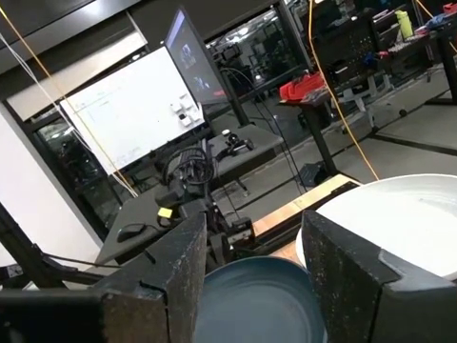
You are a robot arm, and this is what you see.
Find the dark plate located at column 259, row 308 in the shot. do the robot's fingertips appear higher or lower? higher
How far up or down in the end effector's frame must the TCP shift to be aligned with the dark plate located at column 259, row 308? down 191 mm
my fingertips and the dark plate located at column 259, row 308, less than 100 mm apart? no
